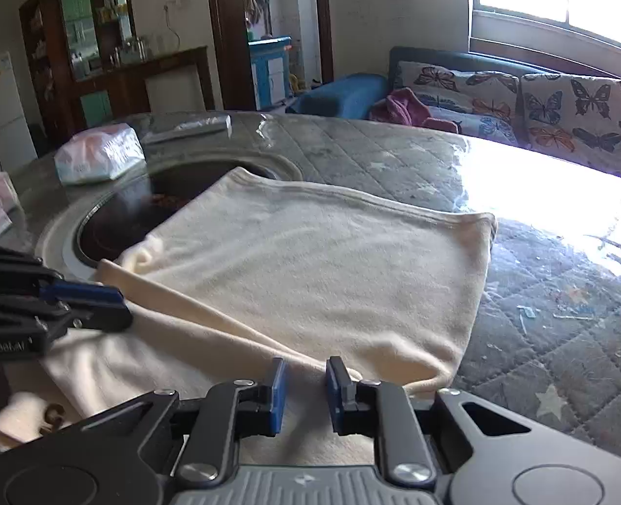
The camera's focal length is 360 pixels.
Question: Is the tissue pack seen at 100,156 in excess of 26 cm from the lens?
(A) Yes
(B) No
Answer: (A) Yes

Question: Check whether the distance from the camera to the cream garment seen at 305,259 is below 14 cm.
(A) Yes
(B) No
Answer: (B) No

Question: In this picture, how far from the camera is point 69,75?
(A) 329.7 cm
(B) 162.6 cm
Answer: (A) 329.7 cm

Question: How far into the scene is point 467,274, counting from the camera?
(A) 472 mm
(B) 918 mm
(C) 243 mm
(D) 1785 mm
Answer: (C) 243 mm

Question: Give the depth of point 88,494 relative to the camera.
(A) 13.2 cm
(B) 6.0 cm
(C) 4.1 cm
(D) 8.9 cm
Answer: (C) 4.1 cm

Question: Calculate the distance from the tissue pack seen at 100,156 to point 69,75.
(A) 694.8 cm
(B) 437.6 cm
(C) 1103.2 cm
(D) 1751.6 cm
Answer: (B) 437.6 cm

